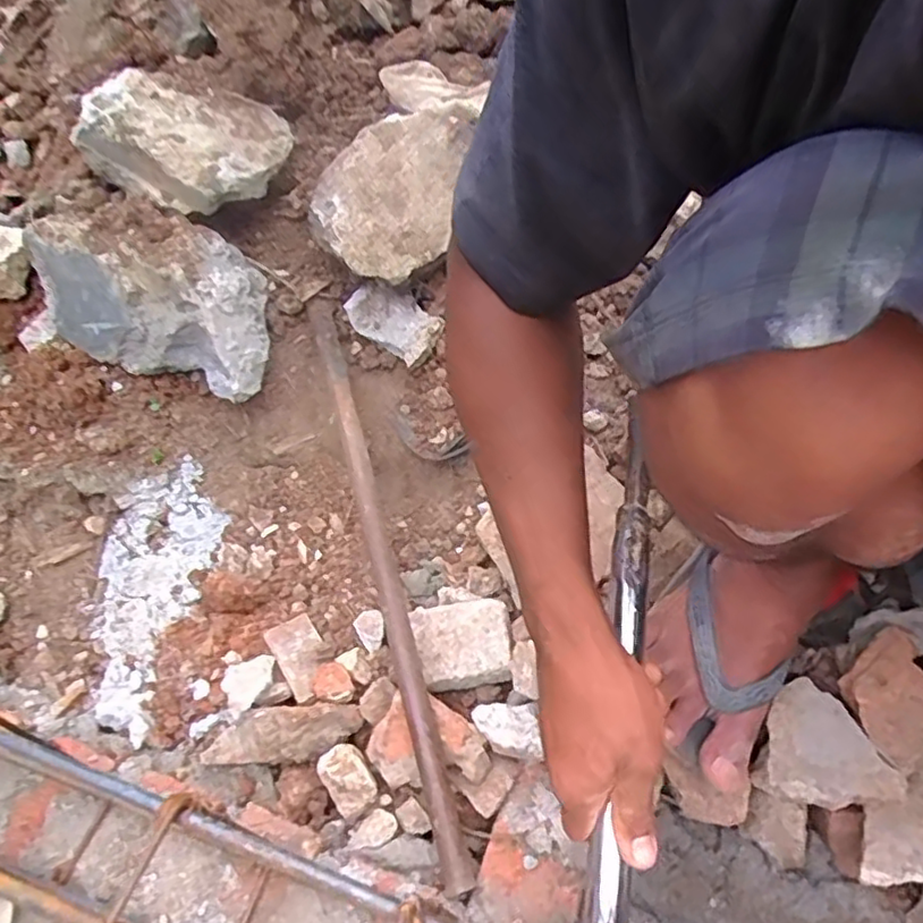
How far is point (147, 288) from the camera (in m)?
0.65
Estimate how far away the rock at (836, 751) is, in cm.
50.0
